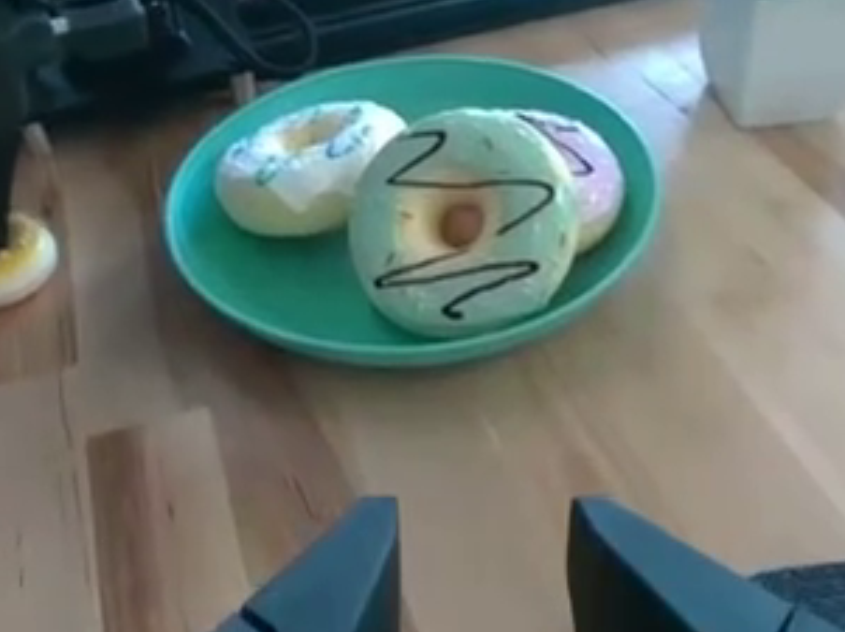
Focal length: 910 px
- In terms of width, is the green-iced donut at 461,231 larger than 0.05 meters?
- Yes
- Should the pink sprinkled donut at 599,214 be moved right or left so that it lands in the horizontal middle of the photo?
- Left
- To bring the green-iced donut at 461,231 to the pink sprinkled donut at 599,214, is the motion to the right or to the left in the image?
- Right
